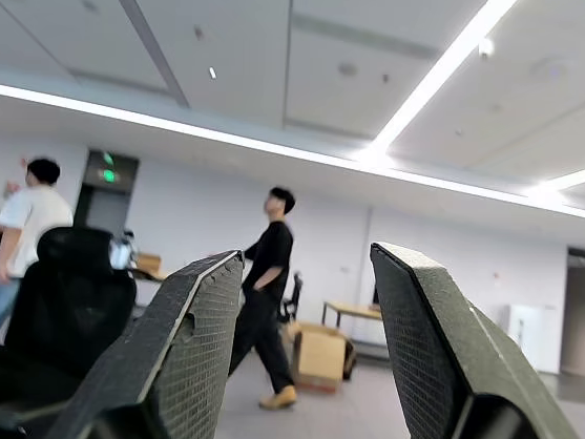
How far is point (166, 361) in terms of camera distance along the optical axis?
5.3 cm

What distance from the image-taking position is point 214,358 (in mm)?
74

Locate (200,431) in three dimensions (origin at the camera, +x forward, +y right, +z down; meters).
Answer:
(0.065, -0.020, 0.045)

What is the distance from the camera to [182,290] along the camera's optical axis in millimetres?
67

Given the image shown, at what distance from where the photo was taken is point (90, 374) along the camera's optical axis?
0.055 meters

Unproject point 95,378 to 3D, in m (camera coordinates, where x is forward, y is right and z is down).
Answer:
(0.053, -0.034, 0.028)

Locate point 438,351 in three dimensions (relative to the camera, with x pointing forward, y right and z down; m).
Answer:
(0.058, 0.027, 0.024)

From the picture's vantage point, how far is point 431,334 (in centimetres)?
6.0

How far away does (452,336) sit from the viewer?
0.057m

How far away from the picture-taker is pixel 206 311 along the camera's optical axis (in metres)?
0.070

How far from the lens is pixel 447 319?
6.0 centimetres

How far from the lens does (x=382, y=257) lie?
0.086 meters
